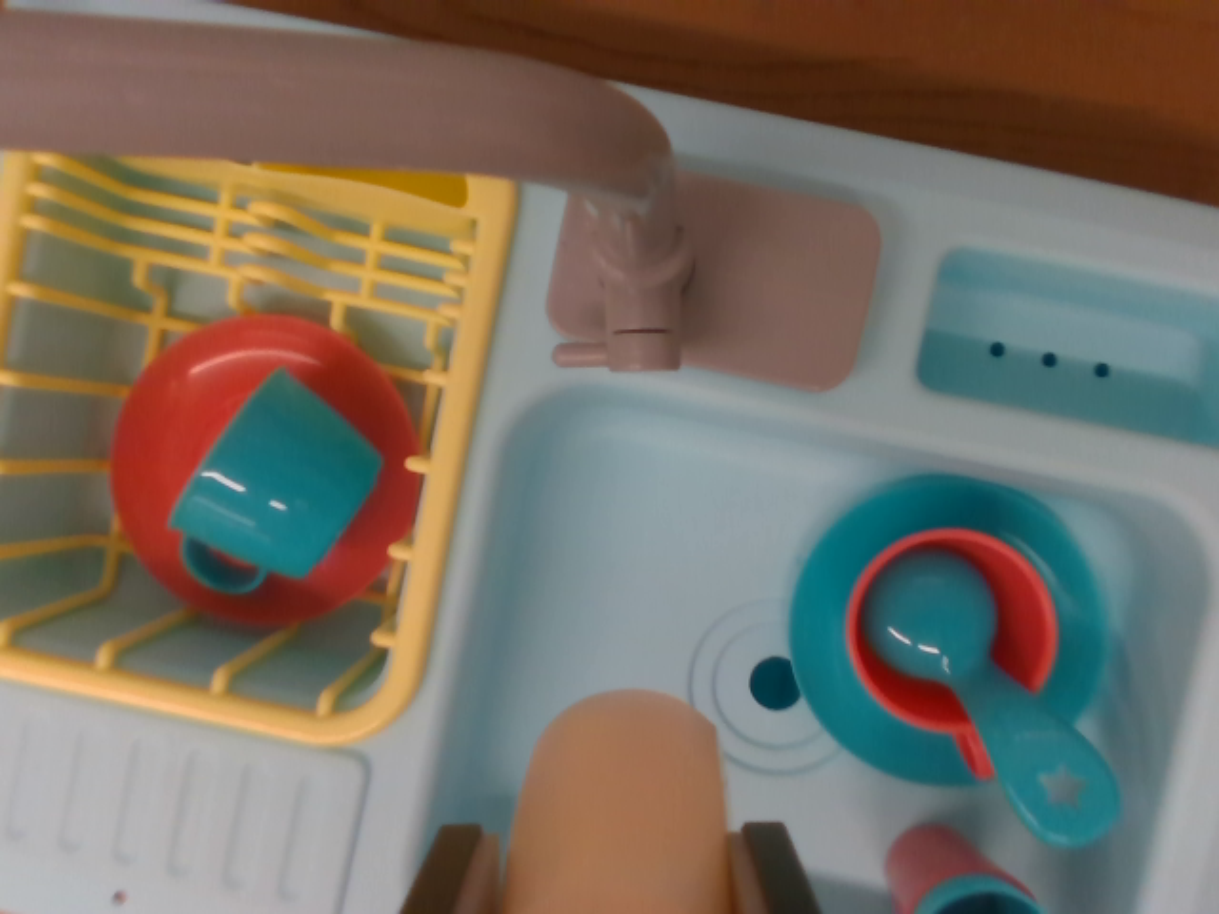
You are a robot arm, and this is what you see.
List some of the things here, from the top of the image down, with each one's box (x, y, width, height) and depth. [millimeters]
1. brown toy faucet: [0, 11, 691, 358]; 145 mm
2. toy sink: [0, 91, 1219, 823]; 358 mm
3. yellow dish rack: [0, 152, 516, 593]; 362 mm
4. red plate: [110, 316, 311, 309]; 374 mm
5. teal cup: [170, 369, 213, 225]; 333 mm
6. teal bowl: [790, 476, 319, 310]; 372 mm
7. red cup: [848, 527, 211, 254]; 344 mm
8. teal spoon: [863, 550, 257, 297]; 351 mm
9. brown toy faucet: [402, 691, 417, 223]; 149 mm
10. red cup: [884, 825, 156, 89]; 346 mm

